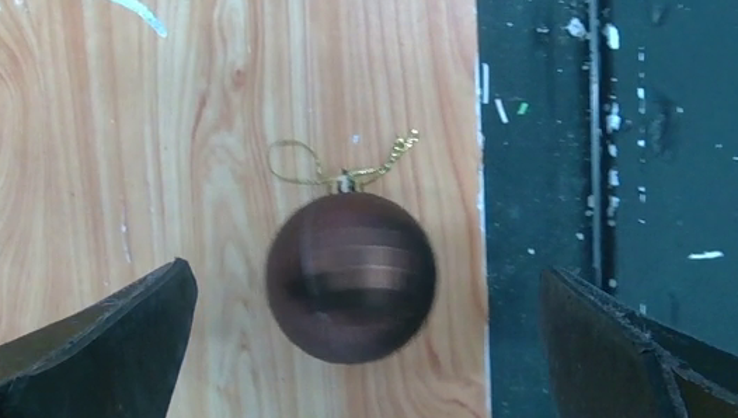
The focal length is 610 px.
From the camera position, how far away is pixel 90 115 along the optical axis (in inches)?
7.78

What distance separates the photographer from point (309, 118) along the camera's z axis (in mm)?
190

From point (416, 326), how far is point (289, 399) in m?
0.059

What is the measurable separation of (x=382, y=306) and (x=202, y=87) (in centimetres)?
9.1

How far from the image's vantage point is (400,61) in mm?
185

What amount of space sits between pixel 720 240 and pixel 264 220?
14.0 centimetres

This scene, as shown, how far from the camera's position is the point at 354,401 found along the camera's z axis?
20.1 cm

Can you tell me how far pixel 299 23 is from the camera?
0.611 ft

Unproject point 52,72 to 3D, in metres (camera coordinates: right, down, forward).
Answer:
(-0.104, -0.045, 0.197)

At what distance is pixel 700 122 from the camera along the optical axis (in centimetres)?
17.8

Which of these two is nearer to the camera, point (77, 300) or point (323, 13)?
point (323, 13)

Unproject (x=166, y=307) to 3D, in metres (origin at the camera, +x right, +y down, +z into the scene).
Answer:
(-0.043, 0.021, 0.129)

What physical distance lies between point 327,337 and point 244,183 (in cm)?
6.0

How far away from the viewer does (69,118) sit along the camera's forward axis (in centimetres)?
19.9

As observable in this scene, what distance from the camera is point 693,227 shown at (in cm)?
18.2

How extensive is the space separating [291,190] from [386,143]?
3.4 cm

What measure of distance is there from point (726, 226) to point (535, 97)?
69 millimetres

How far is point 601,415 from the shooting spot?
0.109 m

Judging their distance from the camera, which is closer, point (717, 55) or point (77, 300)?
point (717, 55)

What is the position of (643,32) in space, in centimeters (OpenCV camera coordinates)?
(8.0, -5.2, 17.7)
